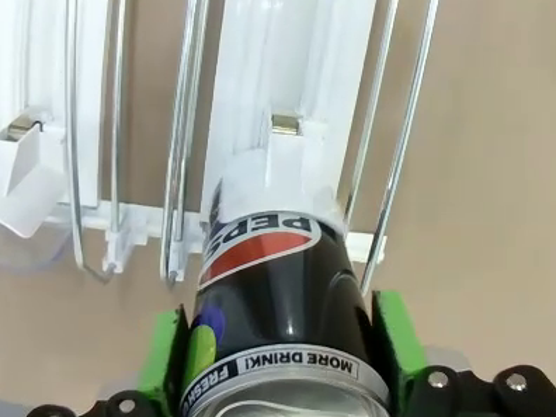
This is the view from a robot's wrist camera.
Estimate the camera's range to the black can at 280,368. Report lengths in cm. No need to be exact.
11 centimeters
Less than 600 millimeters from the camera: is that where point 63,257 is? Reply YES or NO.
YES
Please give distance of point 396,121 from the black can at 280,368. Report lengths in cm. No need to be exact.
16 centimeters
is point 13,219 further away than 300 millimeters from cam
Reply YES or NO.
NO
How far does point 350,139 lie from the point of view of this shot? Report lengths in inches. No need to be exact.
9 inches
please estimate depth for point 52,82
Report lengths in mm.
217 millimeters
